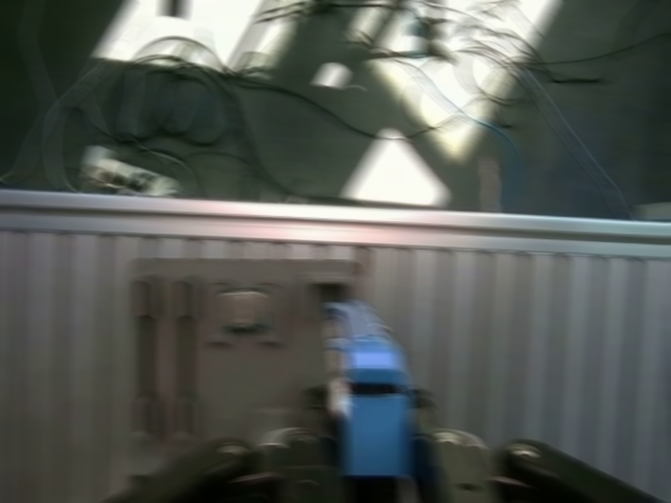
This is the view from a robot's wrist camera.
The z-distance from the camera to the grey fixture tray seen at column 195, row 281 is 0.37 metres.
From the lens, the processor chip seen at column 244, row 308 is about 0.37 metres away.
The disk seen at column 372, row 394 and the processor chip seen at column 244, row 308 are 0.25 metres apart.
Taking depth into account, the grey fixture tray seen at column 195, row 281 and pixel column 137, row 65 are 1.08 metres apart.
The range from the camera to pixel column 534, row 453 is 0.11 metres.
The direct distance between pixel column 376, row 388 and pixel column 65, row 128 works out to 1.37 metres.
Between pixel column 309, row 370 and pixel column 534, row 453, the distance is 0.30 metres.
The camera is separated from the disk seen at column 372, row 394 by 0.14 metres.
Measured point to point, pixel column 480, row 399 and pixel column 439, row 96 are 1.03 metres apart.
